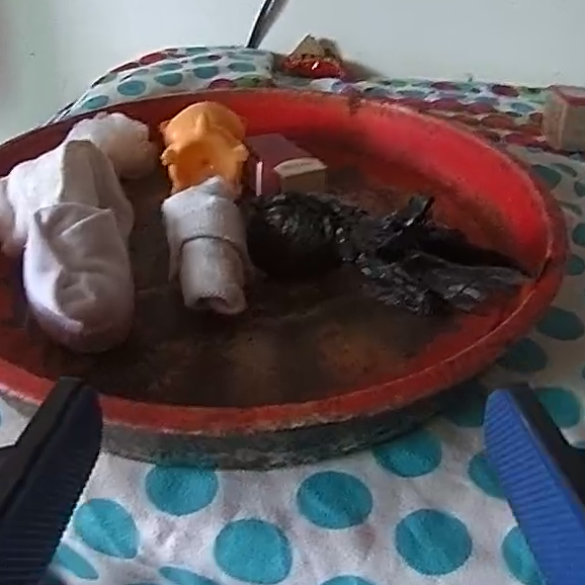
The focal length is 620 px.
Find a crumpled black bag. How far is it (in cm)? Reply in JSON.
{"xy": [372, 241], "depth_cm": 25.1}
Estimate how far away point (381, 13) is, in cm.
60.7
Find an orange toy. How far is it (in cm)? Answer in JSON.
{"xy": [202, 145], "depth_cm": 36.3}
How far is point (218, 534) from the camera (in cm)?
18.1
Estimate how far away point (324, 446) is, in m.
0.202
